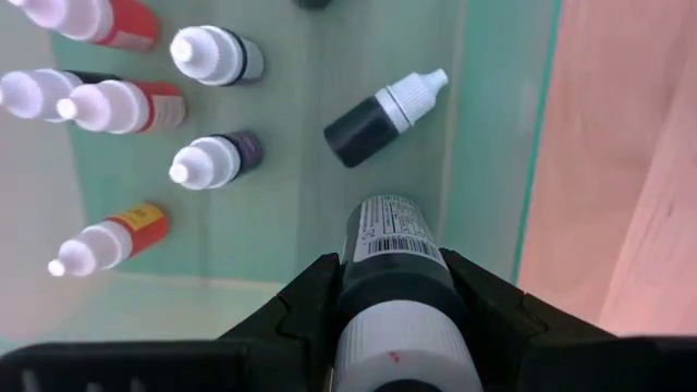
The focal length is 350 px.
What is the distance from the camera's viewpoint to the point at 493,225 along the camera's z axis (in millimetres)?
150

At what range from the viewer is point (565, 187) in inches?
5.60

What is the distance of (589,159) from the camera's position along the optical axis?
138 millimetres

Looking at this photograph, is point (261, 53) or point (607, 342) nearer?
point (607, 342)

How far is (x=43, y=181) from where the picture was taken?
0.534 feet

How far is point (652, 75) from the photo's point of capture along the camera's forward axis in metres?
0.127

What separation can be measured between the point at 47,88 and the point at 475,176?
154 mm

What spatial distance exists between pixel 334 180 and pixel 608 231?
0.117 meters

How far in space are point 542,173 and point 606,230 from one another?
0.124 feet

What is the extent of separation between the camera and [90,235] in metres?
0.126

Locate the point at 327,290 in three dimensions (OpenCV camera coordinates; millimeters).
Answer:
(-5, 20, 78)

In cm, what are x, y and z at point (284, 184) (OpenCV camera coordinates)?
(-2.9, -0.6, 15.2)

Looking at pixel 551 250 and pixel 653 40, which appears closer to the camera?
pixel 653 40

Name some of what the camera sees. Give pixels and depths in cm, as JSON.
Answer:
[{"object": "dark food coloring bottle", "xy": [394, 261], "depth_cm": 7.6}, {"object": "green bin", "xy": [496, 143], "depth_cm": 13.9}]

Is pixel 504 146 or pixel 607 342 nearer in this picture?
pixel 607 342

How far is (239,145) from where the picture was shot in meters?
0.135

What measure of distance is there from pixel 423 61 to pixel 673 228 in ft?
0.405

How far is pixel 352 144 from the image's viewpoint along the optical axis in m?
0.131
